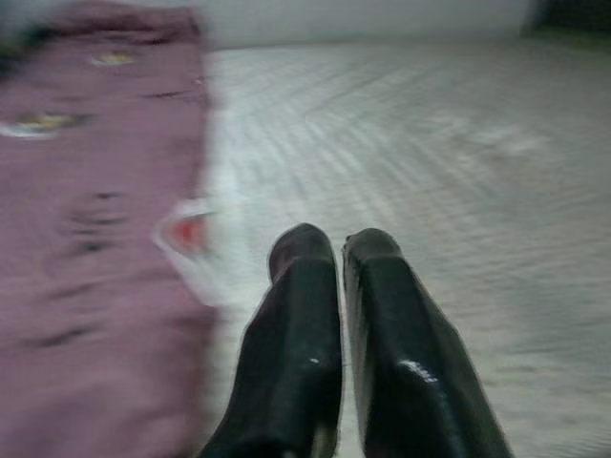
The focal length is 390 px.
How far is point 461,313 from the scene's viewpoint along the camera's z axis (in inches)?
11.77

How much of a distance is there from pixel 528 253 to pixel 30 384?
0.387m

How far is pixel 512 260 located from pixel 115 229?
0.353 m

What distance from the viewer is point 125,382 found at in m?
0.210

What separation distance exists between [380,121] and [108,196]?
44.7 cm

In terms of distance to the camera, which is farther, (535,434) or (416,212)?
(416,212)

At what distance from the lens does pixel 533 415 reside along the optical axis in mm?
233

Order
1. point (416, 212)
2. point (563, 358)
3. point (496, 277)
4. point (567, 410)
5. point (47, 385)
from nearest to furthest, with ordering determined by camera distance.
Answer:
1. point (47, 385)
2. point (567, 410)
3. point (563, 358)
4. point (496, 277)
5. point (416, 212)

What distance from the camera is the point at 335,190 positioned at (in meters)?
0.463

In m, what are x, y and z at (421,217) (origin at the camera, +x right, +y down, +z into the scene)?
(0.124, -0.009, 0.412)

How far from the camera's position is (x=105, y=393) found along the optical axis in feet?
0.667

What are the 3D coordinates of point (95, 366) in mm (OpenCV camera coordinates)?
(-116, 79, 219)

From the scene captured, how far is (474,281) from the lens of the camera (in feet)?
1.077

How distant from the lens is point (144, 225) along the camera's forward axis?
1.125 feet

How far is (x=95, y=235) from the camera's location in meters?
0.336

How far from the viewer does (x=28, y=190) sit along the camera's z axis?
410 millimetres

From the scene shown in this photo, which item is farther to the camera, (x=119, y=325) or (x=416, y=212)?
(x=416, y=212)

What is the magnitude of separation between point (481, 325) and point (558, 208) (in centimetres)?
22.0

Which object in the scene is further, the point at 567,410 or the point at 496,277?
the point at 496,277

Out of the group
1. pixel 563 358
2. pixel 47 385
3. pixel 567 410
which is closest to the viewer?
pixel 47 385

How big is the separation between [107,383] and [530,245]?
363 millimetres

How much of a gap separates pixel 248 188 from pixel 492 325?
29.8cm

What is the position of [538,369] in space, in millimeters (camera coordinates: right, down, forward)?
(156, 95, 258)
